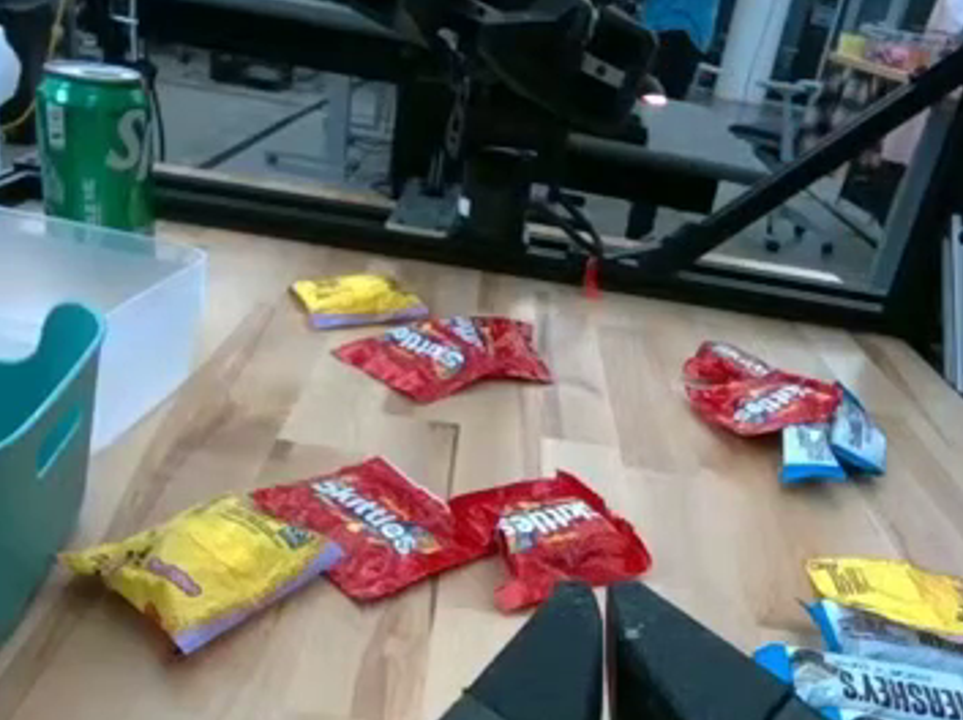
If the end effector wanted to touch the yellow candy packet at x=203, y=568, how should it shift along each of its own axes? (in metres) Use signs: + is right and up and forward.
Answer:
[-0.121, -0.083, 0.177]
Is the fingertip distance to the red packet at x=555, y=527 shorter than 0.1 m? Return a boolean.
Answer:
False
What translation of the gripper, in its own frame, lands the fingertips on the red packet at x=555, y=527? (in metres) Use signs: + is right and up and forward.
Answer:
[0.002, -0.099, 0.248]
